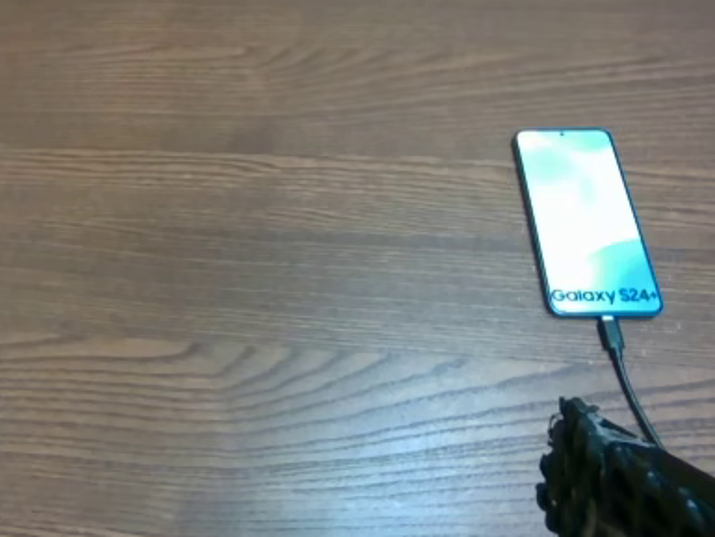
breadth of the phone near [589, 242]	7.8 cm
